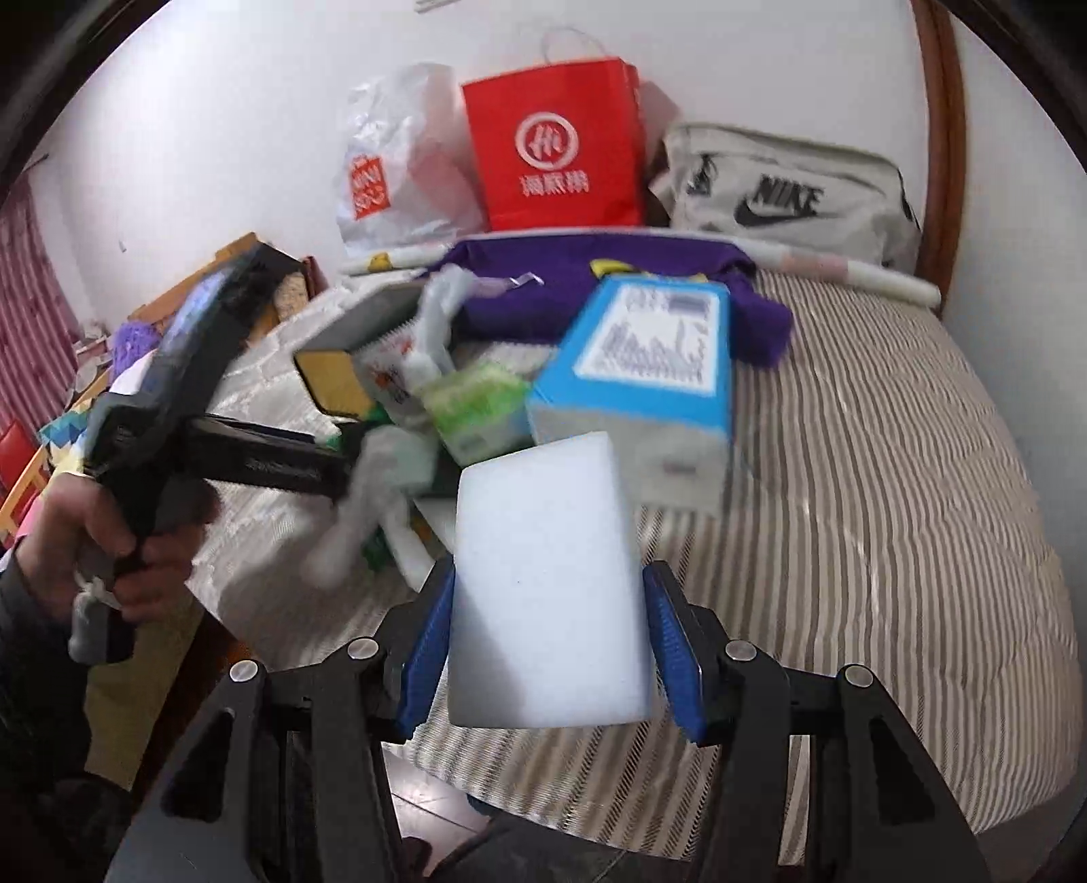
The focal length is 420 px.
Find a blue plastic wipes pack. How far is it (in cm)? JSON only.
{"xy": [643, 366], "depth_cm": 18.8}
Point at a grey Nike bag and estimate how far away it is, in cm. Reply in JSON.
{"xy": [734, 182], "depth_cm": 39.4}
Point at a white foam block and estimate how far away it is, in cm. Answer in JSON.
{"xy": [549, 642], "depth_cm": 9.3}
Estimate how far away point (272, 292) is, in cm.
14.6
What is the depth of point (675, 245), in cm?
41.5
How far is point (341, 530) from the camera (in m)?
0.189
